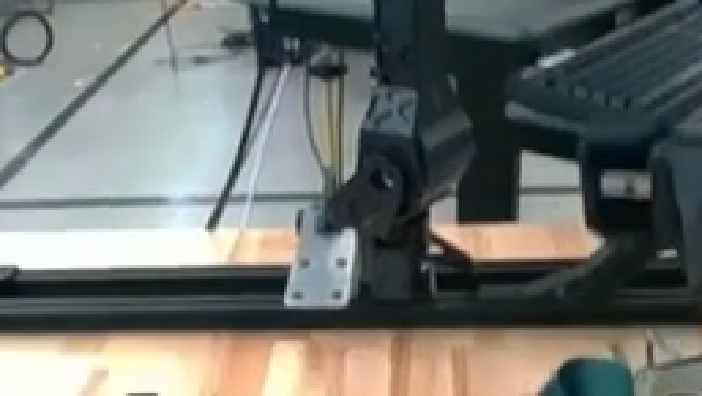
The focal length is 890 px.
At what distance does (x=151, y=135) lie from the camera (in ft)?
11.48

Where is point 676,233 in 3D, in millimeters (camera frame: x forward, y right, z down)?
(407, 148, 17)

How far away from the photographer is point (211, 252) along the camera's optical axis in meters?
0.79

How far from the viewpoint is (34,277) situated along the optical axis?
2.430 feet

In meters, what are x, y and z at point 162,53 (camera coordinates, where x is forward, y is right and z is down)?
(4.528, -0.954, -0.722)

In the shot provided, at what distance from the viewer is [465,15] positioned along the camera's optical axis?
0.97 m

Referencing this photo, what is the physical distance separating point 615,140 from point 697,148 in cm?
4.1

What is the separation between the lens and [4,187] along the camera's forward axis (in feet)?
10.13

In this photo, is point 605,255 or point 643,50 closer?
point 605,255

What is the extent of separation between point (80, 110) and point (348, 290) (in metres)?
3.36

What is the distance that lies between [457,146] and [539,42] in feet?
1.09

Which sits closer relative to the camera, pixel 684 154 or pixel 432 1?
pixel 684 154

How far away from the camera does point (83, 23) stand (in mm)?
5103

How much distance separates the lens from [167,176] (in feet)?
10.20

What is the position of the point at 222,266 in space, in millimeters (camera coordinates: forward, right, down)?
(741, -108, 58)

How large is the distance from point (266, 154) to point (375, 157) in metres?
2.61

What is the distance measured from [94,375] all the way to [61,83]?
149.37 inches

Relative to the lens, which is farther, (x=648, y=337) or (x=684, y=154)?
(x=648, y=337)

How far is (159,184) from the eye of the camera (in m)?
3.04

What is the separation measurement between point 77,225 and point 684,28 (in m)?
2.15

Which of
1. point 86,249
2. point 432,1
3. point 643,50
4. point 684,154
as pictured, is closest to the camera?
point 684,154

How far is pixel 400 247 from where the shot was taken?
656 millimetres

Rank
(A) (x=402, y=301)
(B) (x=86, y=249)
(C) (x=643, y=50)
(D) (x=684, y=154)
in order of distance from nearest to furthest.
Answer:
1. (D) (x=684, y=154)
2. (A) (x=402, y=301)
3. (B) (x=86, y=249)
4. (C) (x=643, y=50)
